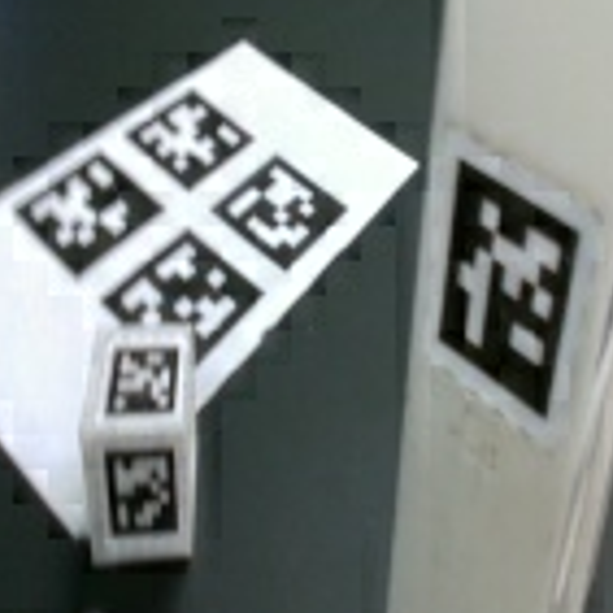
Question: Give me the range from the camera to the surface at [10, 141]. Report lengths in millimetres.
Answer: around 357 mm

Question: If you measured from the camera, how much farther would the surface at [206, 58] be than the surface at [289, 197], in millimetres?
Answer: around 80 mm

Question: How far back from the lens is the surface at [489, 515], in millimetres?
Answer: around 118 mm

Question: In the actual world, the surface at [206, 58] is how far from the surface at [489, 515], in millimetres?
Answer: around 331 mm

